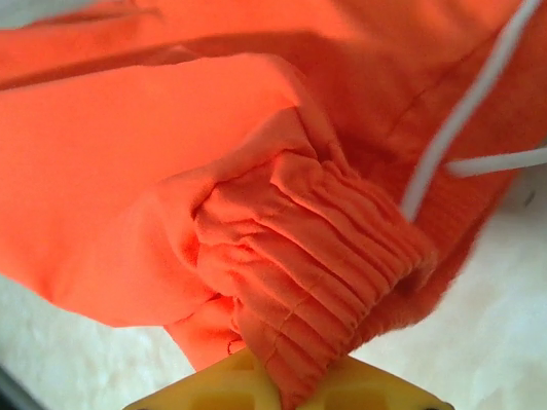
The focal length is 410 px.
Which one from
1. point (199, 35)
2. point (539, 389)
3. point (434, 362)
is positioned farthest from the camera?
point (199, 35)

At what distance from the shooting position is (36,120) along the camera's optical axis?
0.224 meters

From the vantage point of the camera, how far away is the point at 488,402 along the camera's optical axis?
0.179 metres

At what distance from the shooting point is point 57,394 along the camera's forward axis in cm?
36.2

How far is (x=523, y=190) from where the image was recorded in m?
0.181

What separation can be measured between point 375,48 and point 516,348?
0.154m

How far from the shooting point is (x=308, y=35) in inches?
8.76

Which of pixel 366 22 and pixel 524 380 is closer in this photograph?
pixel 524 380

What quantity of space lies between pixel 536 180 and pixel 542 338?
0.070 m

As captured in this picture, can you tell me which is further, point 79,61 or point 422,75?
point 79,61

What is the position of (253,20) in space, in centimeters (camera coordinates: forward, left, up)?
(25.6, 1.3, 11.6)

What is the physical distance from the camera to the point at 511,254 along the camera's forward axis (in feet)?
0.594

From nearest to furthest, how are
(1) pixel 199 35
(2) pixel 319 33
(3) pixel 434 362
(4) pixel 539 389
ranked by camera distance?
(4) pixel 539 389 → (3) pixel 434 362 → (2) pixel 319 33 → (1) pixel 199 35

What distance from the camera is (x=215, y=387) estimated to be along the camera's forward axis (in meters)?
0.070

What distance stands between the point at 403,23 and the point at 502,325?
0.149 metres

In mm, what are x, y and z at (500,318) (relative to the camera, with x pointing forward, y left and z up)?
(181, -104, -52)

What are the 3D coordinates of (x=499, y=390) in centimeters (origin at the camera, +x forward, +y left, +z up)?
(17.8, -10.2, -8.4)

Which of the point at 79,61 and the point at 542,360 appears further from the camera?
the point at 79,61

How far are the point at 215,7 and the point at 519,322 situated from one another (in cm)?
26.0

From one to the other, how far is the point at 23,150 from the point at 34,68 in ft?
0.317

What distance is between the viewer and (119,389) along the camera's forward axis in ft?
1.037

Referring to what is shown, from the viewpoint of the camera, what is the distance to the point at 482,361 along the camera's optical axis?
0.183m

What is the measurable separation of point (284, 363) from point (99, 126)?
191mm
